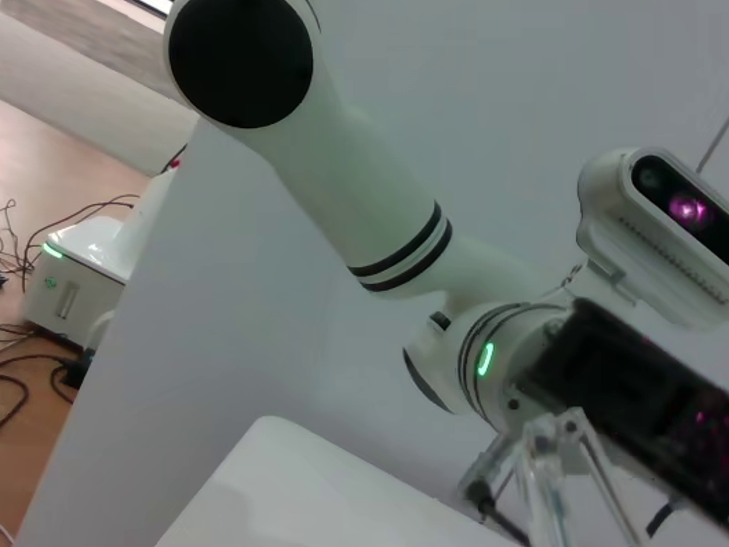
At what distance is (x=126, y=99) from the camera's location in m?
2.849

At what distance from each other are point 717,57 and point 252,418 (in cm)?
46.8

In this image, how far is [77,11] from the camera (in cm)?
307.3

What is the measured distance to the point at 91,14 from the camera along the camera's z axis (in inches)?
121.67

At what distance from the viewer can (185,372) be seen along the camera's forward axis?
0.731 metres

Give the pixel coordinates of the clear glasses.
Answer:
[557,484]

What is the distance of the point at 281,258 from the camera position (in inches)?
26.84

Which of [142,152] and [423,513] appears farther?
[142,152]

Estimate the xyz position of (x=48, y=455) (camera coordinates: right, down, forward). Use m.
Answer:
(-0.550, 0.318, 1.501)

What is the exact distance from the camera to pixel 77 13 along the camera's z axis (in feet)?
10.061

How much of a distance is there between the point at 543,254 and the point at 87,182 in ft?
6.883

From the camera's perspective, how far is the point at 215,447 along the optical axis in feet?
2.450

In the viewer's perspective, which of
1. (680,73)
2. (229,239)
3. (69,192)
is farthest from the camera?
(69,192)

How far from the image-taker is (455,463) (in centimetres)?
71.3

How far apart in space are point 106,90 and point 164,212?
92.21 inches

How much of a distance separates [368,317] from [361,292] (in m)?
0.022

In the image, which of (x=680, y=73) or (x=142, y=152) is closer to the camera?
(x=680, y=73)

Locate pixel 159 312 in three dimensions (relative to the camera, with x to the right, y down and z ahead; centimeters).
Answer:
(-17.4, 3.3, 71.8)
